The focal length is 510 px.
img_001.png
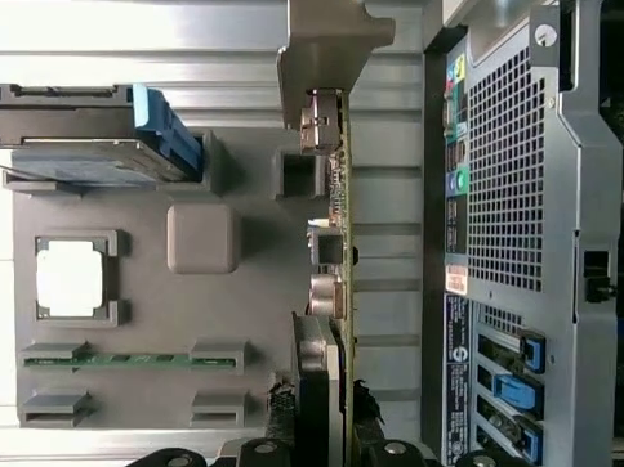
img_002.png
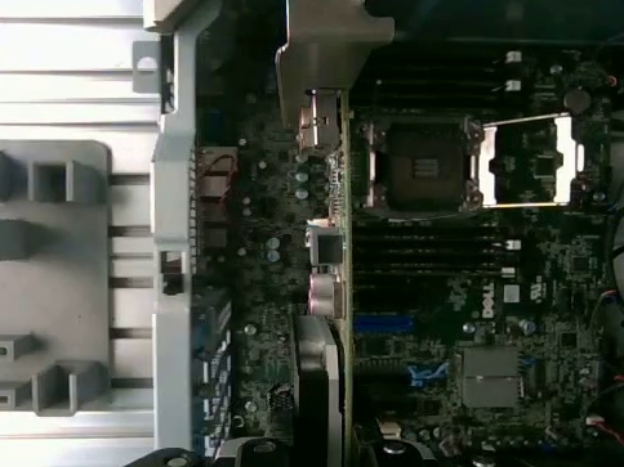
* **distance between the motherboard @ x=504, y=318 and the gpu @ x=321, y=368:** 294 mm
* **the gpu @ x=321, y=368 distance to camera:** 132 mm
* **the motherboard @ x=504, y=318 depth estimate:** 387 mm
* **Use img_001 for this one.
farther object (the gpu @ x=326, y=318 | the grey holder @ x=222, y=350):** The grey holder
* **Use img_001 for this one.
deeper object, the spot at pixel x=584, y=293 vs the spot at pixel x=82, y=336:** The spot at pixel x=82, y=336
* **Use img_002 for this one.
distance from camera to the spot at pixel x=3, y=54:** 384 mm
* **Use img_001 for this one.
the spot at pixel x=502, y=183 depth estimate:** 261 mm
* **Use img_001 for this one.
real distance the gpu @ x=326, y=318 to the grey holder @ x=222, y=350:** 190 mm
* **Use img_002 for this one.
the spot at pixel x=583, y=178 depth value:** 393 mm
